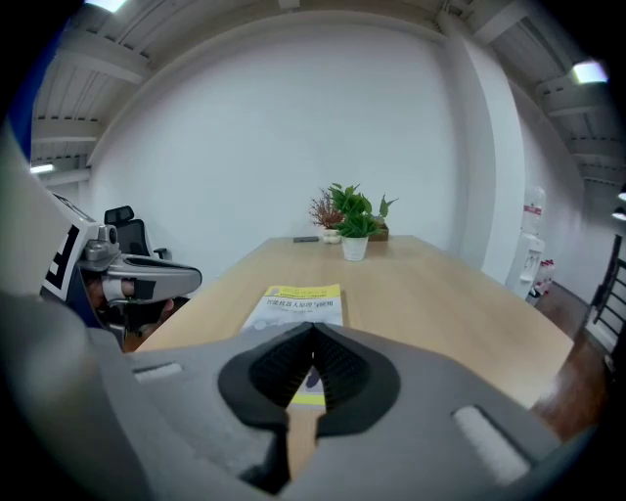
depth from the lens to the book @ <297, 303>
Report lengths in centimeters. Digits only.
31.9
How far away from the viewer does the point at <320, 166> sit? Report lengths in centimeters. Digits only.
85.4
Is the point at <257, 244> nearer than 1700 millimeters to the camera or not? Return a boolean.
true
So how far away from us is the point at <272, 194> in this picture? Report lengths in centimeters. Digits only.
93.1
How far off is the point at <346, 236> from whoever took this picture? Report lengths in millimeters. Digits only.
539
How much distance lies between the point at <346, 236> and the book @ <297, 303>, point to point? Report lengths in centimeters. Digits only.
32.1
